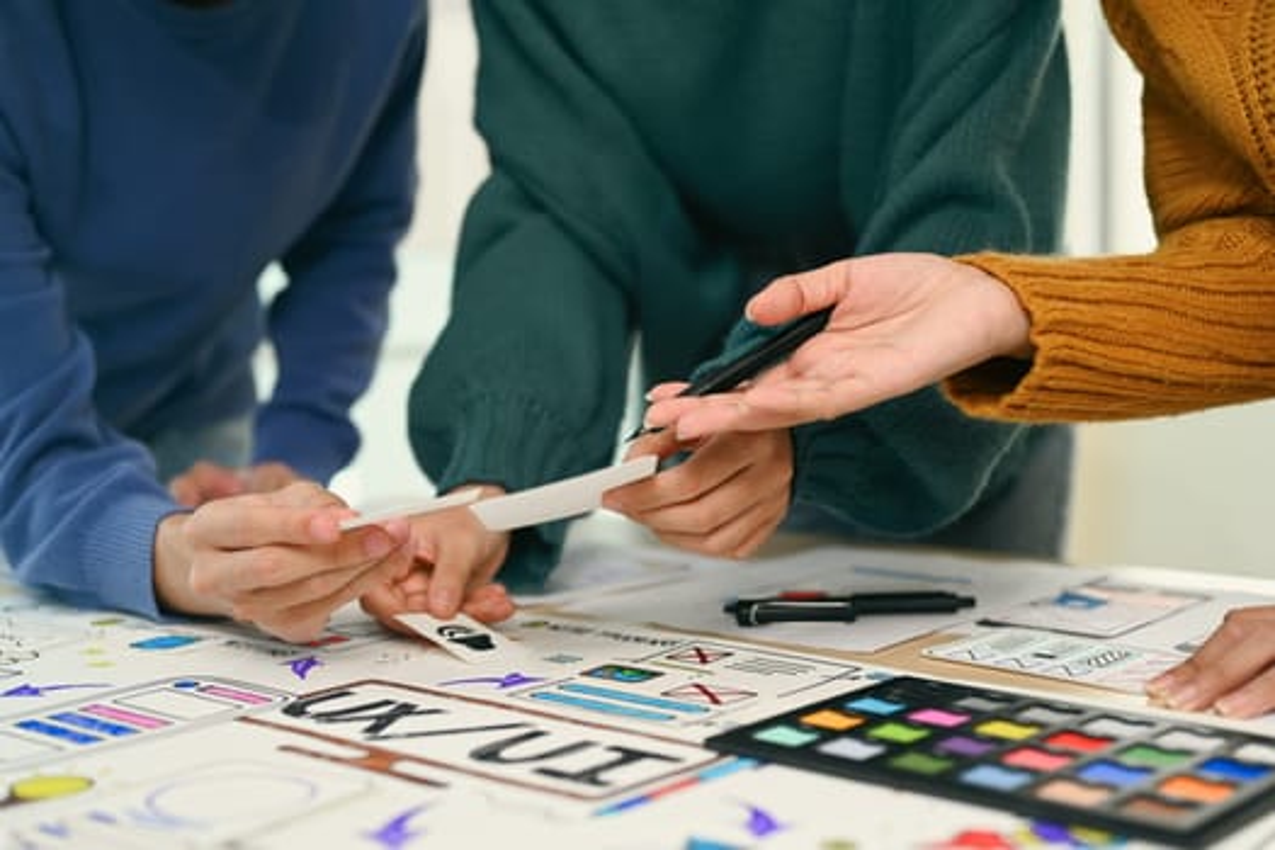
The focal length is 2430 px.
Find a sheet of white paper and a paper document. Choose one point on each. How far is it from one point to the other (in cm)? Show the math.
Sheet of white paper: at (831, 576), depth ≈ 148.0 cm
Paper document: at (562, 496), depth ≈ 123.9 cm
Gap across the image ≈ 16.6 cm
Depth gap = 148.0 − 123.9 = 24.1 cm
Distance = √(gap across the image² + depth gap²) = √(16.6² + 24.1²) = 29.3 cm
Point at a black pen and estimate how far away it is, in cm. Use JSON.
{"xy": [846, 605], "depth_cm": 134.2}
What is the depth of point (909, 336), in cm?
121.1
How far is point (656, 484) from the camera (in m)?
1.294
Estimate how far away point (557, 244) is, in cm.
153.5
